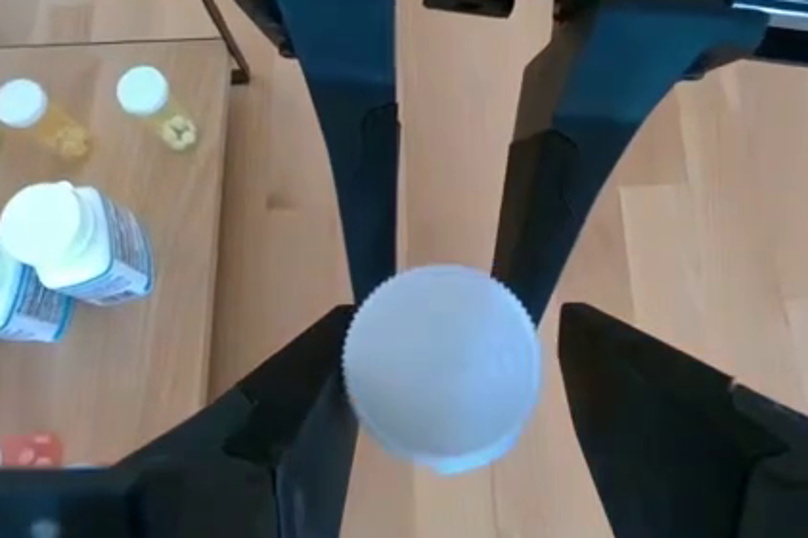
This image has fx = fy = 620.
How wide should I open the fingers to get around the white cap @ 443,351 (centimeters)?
Around 2.7 centimeters, I'd say.
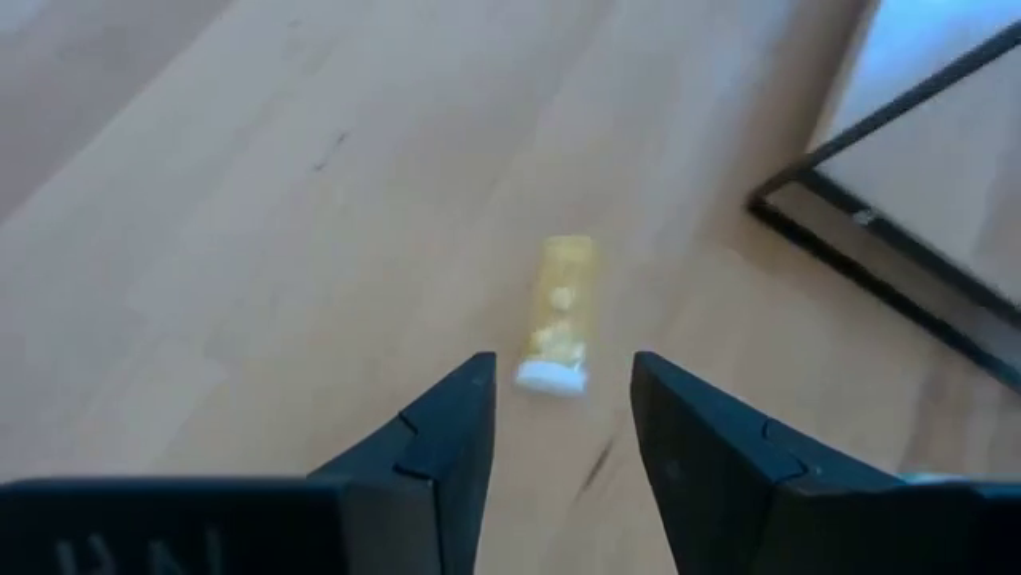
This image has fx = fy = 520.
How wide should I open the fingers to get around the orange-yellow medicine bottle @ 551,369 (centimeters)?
Around 2.7 centimeters, I'd say.
